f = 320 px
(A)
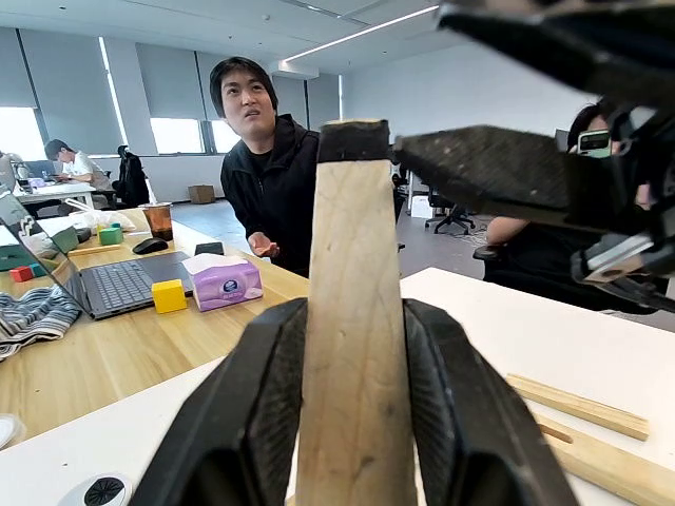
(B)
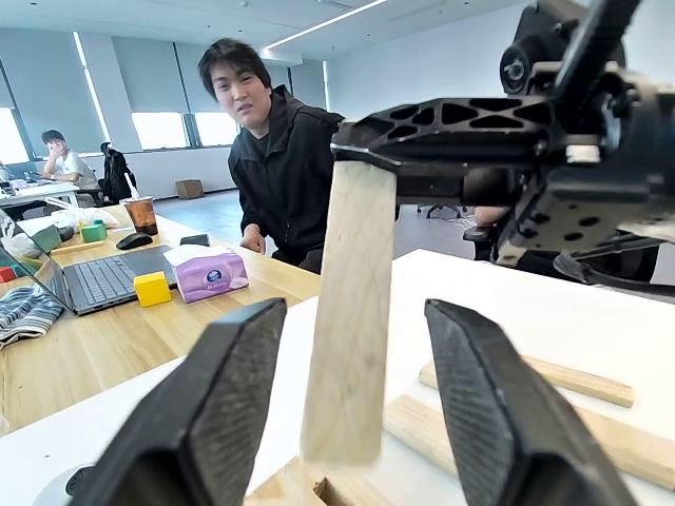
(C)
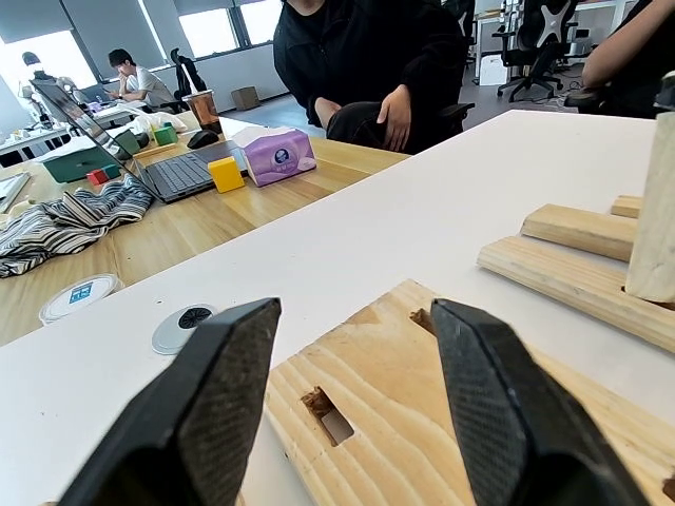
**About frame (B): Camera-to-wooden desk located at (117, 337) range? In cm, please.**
48.9

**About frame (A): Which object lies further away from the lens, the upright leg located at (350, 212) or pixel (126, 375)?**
pixel (126, 375)

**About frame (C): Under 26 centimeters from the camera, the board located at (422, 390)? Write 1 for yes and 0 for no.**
1

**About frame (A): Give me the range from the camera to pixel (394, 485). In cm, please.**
7.6

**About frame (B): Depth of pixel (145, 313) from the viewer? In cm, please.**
55.5

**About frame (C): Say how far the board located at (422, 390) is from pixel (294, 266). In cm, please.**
19.8

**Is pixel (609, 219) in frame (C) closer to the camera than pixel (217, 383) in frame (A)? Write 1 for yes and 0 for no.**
0

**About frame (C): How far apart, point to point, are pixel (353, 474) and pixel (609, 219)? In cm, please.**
28.1

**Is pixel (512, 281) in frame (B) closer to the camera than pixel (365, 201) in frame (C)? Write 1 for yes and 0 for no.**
0

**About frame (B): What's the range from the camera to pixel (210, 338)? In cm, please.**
7.1

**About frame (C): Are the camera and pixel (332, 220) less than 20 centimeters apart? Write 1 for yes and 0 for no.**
0

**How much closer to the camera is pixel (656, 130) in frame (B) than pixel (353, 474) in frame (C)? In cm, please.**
5.2

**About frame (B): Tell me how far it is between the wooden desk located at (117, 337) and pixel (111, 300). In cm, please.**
13.4

